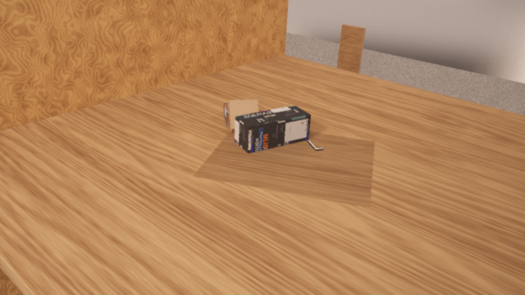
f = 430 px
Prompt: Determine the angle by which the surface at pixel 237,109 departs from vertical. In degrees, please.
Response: 50

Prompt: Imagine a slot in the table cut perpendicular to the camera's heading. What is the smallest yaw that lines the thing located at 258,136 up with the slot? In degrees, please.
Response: 30

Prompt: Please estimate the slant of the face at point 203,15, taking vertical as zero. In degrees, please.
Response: 0

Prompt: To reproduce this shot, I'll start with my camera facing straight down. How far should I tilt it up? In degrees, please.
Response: 63

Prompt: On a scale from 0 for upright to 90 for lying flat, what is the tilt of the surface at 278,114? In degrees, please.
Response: 90

